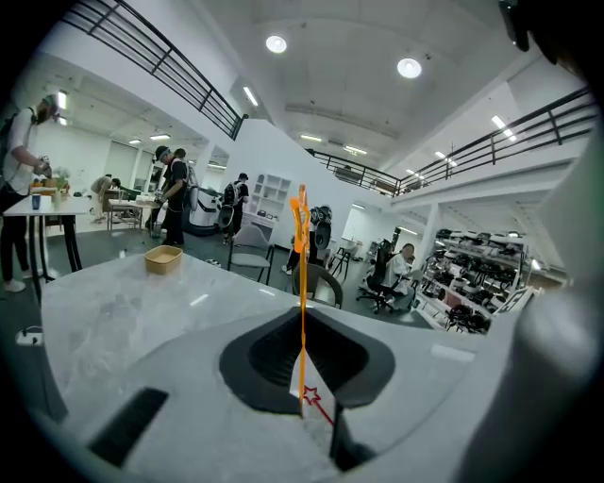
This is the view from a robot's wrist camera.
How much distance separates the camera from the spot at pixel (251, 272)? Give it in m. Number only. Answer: 2.33
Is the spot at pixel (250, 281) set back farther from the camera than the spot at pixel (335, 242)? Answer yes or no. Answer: No.
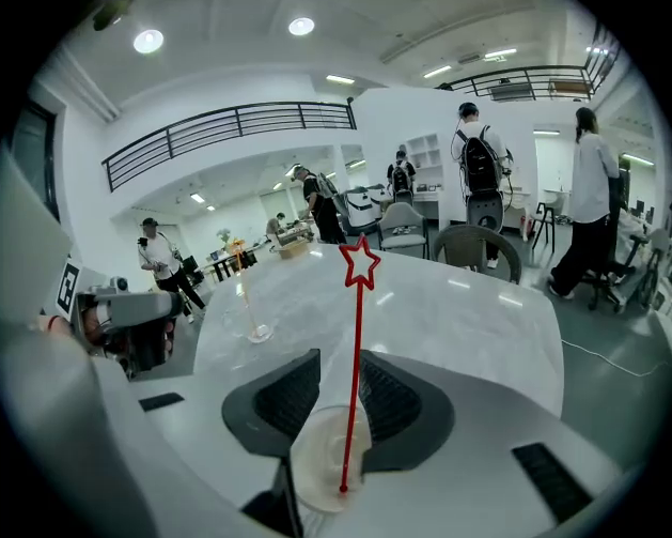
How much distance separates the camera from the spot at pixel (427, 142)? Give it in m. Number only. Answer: 2.47
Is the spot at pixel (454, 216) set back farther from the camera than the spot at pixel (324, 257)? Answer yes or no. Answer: Yes.
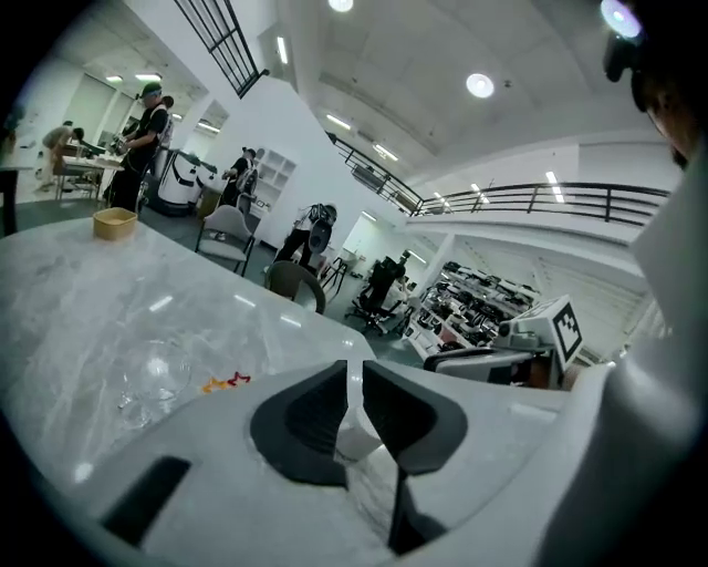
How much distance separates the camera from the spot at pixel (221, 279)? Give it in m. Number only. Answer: 0.47
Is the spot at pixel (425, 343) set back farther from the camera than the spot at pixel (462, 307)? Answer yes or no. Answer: Yes.
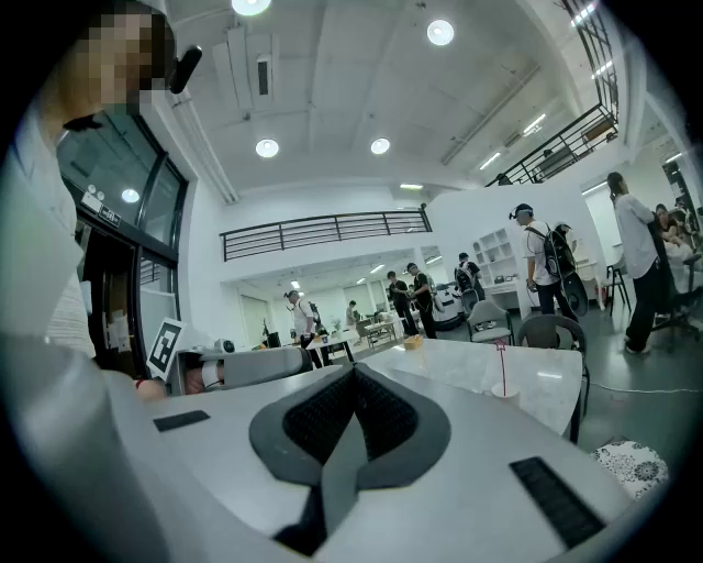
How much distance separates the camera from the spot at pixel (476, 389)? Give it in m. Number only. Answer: 0.47
